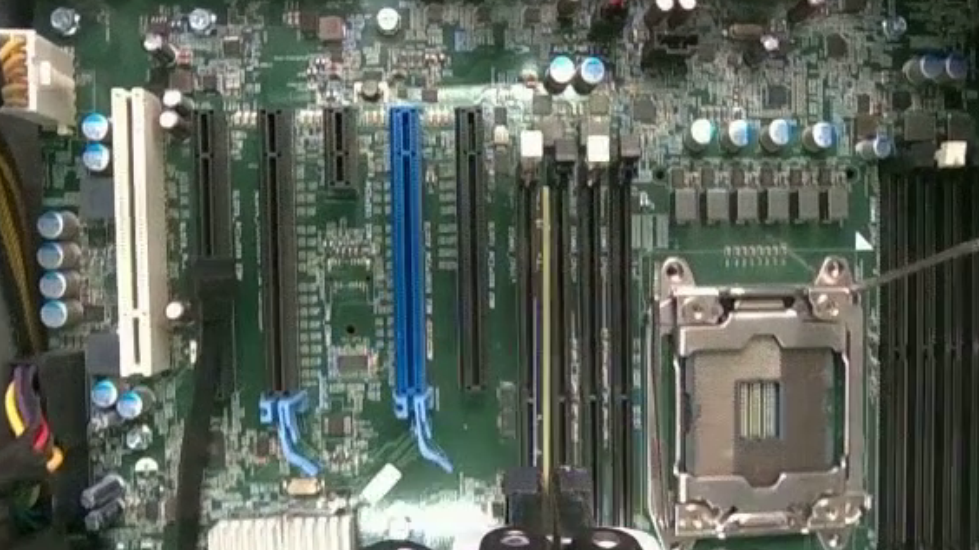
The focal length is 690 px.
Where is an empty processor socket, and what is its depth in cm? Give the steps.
Location: (762, 401)
Edges: (754, 293), (756, 536)
Size in the image = √((756 - 754)² + (536 - 293)²) = 243 px
True size ≈ 8.2 cm
Distance from the camera = focal length · true size / size in the image = 690 · 8.2 / 243 = 23.3 cm
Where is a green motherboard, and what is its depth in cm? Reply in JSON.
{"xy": [354, 323], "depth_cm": 22.3}
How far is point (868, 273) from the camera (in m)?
0.234
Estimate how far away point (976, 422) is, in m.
0.234
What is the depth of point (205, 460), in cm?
22.1
